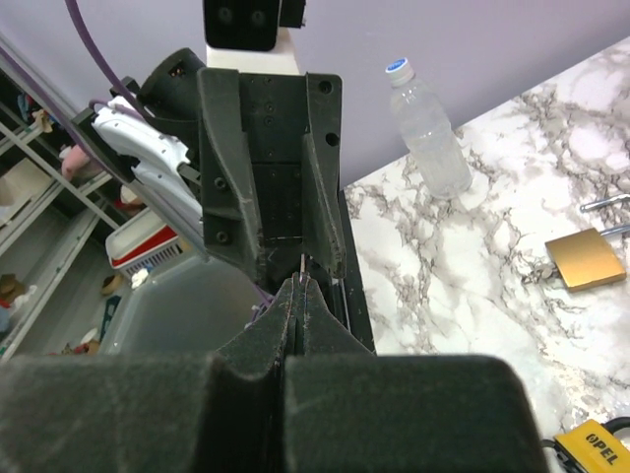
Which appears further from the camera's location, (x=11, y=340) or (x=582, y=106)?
(x=11, y=340)

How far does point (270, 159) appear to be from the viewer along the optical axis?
0.222m

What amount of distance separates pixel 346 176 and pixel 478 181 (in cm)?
28.0

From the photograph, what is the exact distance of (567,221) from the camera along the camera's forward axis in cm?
44.5

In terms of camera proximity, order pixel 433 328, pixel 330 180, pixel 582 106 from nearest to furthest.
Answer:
pixel 330 180, pixel 433 328, pixel 582 106

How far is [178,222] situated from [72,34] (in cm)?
35.4

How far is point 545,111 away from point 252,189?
59.3cm

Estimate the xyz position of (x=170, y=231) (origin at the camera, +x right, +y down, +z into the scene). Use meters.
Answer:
(-0.754, -0.039, 1.982)

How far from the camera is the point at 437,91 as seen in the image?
0.681 m

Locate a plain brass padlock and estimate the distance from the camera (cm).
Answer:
[587,258], 38.7 cm

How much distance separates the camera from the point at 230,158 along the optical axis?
187 mm

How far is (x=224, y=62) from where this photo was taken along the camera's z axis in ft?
0.712

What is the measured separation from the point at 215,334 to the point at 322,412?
26.09 inches

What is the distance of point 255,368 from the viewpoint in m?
0.070

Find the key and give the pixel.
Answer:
(301, 263)

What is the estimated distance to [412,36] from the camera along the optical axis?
62.7 cm

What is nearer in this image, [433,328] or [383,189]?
[433,328]

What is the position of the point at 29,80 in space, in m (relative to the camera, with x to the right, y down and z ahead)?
(-0.450, -0.247, 0.596)

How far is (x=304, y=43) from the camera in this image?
62.6 cm
